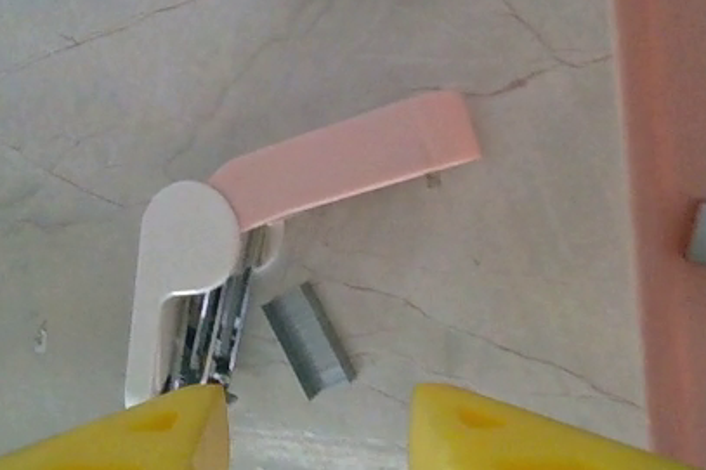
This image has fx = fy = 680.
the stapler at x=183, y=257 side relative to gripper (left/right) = left
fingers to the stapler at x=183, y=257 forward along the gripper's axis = 64 mm
